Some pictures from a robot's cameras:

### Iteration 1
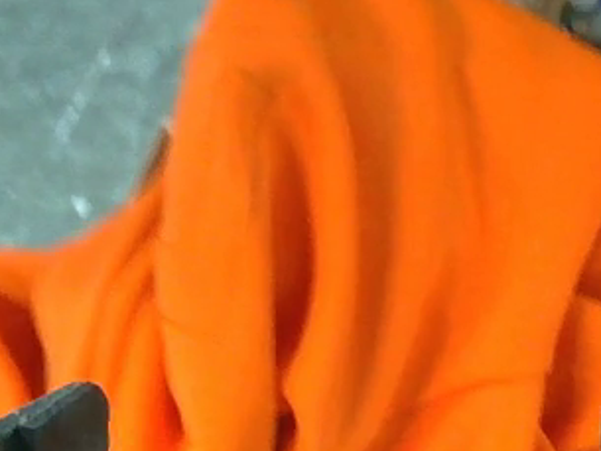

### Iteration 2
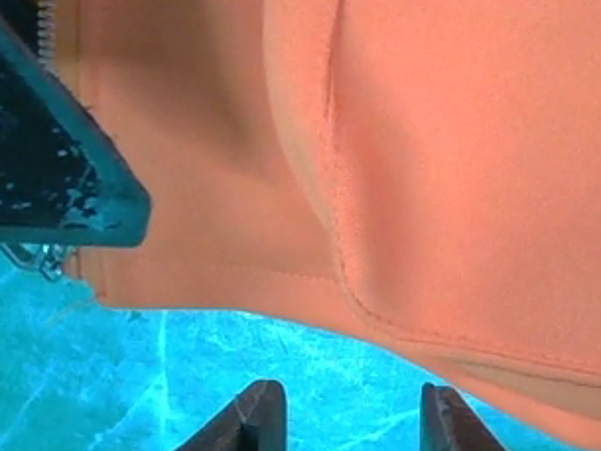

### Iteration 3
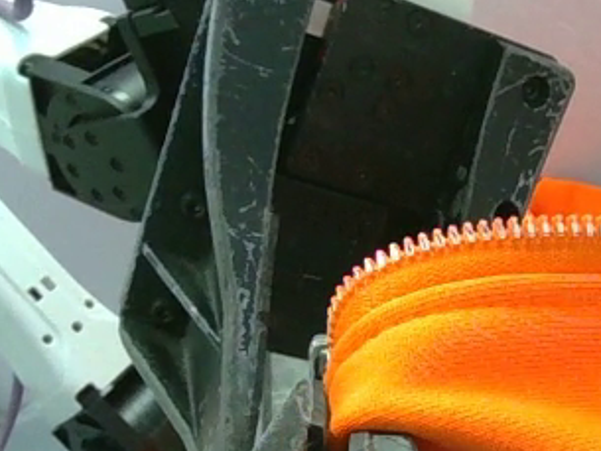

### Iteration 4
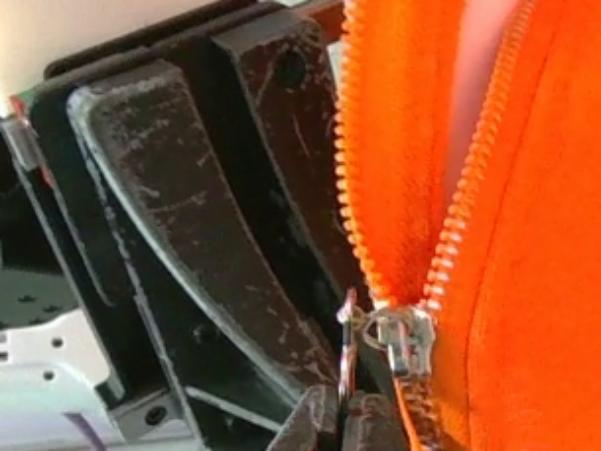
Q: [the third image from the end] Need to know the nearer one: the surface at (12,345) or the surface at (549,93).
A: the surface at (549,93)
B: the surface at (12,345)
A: A
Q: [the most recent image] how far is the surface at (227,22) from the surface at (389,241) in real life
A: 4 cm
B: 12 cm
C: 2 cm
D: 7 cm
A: D
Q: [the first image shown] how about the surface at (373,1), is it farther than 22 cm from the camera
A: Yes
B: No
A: A
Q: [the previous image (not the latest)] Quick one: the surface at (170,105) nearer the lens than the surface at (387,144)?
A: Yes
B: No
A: B
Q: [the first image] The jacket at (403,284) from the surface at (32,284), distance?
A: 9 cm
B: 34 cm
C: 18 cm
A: C
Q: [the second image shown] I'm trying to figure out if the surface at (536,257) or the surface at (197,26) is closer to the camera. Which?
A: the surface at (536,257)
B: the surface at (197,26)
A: A
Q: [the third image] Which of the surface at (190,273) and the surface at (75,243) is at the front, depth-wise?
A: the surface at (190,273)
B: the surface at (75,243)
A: A
